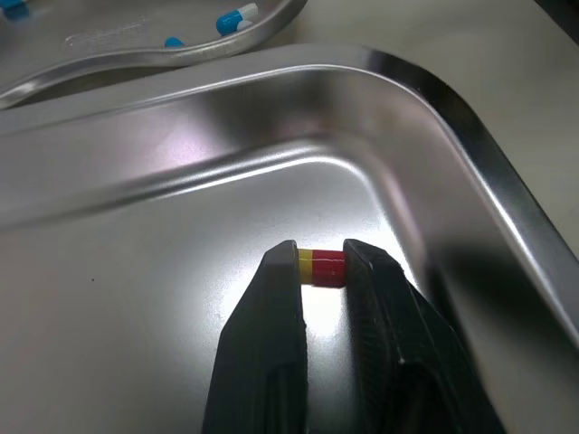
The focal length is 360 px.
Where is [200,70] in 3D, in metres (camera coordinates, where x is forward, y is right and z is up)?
(0.112, -0.030, 0.046)

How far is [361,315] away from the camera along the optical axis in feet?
0.268

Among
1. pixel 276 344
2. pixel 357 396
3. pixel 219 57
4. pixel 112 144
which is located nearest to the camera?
pixel 276 344

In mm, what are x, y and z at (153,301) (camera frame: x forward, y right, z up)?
(107, -42, -26)

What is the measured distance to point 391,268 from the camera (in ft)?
0.256

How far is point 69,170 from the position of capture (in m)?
0.115

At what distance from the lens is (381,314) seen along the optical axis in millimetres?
67

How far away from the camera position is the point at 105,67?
0.138 meters

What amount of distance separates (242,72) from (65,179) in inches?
2.69

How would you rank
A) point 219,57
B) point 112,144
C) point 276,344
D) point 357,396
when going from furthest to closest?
point 219,57 > point 112,144 > point 357,396 > point 276,344

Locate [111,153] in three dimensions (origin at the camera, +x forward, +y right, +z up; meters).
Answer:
(0.115, -0.059, 0.020)

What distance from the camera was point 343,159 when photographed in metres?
0.122

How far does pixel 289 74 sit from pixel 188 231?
0.195 feet

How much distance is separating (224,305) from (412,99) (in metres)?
0.082

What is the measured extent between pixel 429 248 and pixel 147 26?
164 millimetres

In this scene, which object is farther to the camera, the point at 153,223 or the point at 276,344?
the point at 153,223

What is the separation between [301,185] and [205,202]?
0.033 meters

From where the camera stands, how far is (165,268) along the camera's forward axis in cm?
11.2

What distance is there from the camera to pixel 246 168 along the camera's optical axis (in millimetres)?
123

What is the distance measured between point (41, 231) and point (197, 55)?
0.084 metres

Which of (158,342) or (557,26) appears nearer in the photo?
(158,342)

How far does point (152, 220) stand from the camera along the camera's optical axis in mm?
119

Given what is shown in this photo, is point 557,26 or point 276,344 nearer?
point 276,344
